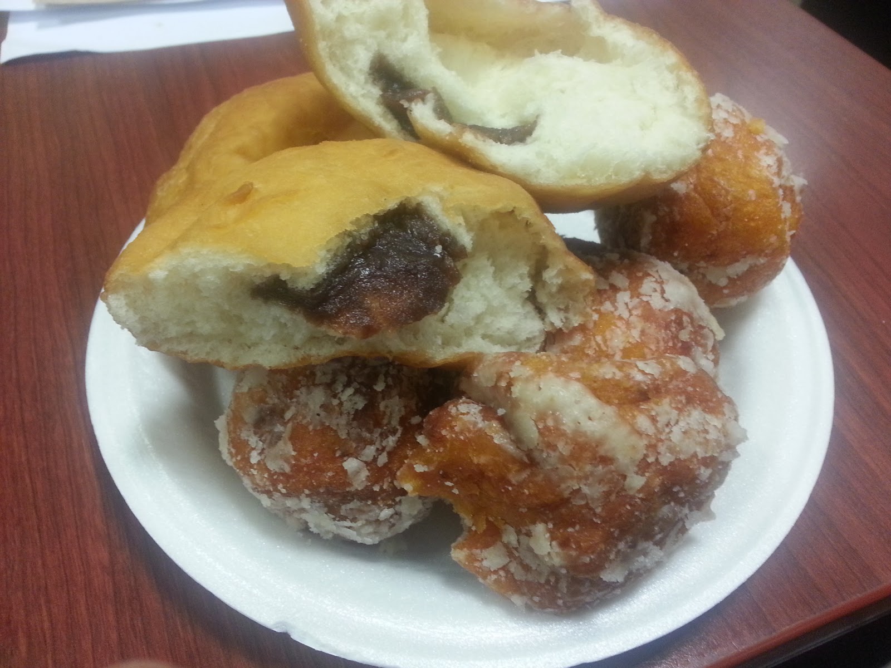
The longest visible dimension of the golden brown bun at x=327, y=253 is five inches.
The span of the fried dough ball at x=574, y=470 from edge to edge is three inches.
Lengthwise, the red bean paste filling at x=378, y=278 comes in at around two inches.
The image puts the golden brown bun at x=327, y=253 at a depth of nine inches.
